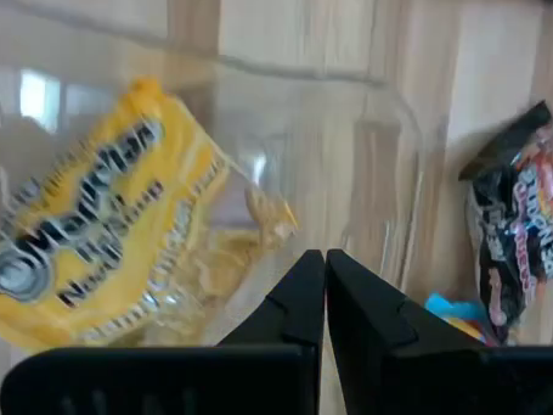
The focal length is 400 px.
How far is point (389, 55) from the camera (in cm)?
25.5
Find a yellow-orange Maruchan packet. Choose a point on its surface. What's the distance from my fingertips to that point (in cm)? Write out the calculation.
Where the fingertips would meet: pixel (323, 269), depth ≈ 11.0 cm
Yellow-orange Maruchan packet: pixel (122, 251), depth ≈ 15.6 cm
Forward = object depth - fingertip depth = 15.6 - 11.0 = 4.6 cm
Right of the fingertips ≈ -7.6 cm
Down from the fingertips ≈ 0.1 cm
Distance = √(forward² + right² + down²) = √(4.6² + (-7.6)² + 0.1²) = 8.9 cm
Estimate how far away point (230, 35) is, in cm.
21.1
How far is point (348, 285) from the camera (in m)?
0.081
